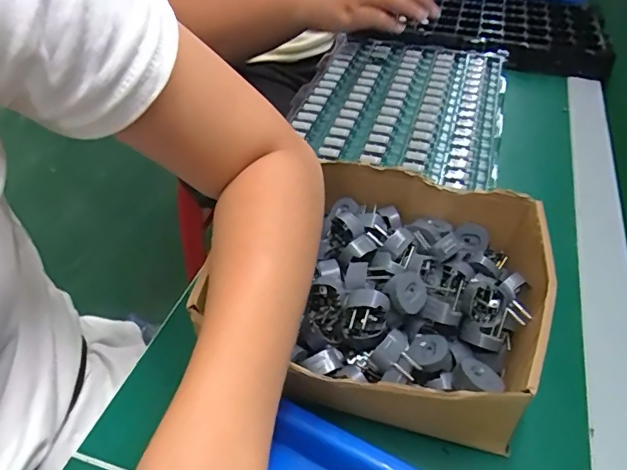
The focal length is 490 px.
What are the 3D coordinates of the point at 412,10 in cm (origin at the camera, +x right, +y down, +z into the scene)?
(11.7, -26.5, 57.7)

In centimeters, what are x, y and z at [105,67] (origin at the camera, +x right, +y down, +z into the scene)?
(-8.2, -6.6, 19.8)

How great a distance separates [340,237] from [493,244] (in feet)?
0.39

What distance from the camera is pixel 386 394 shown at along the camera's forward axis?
0.26m

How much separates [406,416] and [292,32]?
1.884 feet

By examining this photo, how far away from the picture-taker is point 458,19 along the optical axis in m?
0.72

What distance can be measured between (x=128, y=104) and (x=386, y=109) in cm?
38.8

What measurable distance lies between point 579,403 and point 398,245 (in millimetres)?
159

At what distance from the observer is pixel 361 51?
67.0 centimetres

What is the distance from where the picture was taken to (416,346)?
31.4 centimetres

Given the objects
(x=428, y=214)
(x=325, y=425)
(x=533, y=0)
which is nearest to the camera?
(x=325, y=425)

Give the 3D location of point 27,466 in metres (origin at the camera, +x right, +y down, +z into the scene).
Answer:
(-0.153, 0.124, 0.270)

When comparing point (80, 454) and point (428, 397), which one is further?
point (80, 454)

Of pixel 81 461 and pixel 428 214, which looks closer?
pixel 81 461

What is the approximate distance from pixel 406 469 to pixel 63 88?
24.6cm

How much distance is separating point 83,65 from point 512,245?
0.30m

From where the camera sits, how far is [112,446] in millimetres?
302

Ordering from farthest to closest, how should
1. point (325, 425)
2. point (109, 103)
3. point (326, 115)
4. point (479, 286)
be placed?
point (326, 115)
point (479, 286)
point (325, 425)
point (109, 103)

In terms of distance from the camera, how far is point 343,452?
27.9cm

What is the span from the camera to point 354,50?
2.189 feet

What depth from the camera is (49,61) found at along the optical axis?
182 millimetres

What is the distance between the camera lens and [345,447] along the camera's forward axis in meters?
0.28

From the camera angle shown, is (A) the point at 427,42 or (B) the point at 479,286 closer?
(B) the point at 479,286
